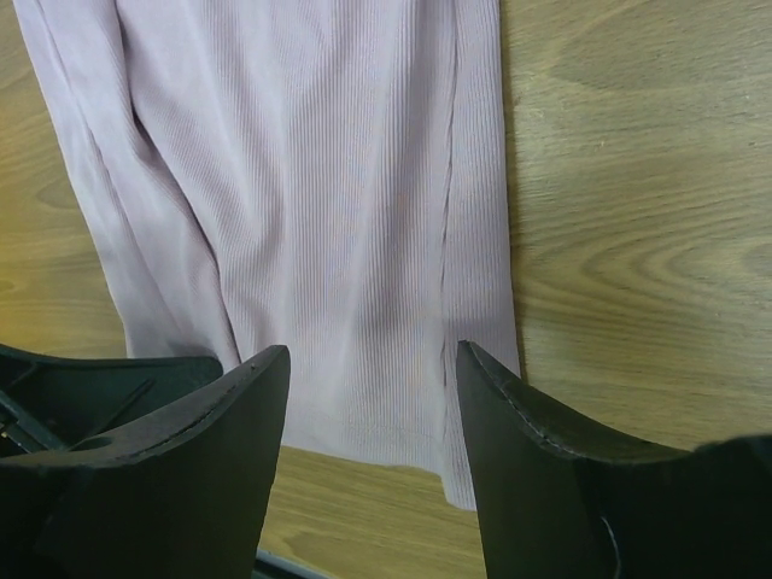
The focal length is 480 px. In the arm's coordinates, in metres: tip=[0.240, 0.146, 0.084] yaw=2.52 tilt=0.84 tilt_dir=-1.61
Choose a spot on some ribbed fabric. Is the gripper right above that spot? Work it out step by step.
Ribbed fabric: at (285, 163)
Spot straight below the gripper: (448, 315)
Error right in the picture ≈ -0.083 m
Error up in the picture ≈ 0.064 m
Picture right, in the arm's axes = (cos(yaw), sin(yaw)) = (cos(2.52), sin(2.52)) = (-0.813, 0.582)
Picture up, in the arm's axes = (-sin(yaw), cos(yaw)) = (-0.582, -0.813)
Move = error right · picture right + error up · picture up = -0.083 · (-0.813, 0.582) + 0.064 · (-0.582, -0.813) = (0.030, -0.100) m
Target = tip + move = (0.240, 0.146) + (0.030, -0.100) = (0.270, 0.046) m
Distance to move = √(0.030² + (-0.100)²) = 0.104 m
Lined up (within 0.02 m)? 0.104 ≥ 0.02, so no
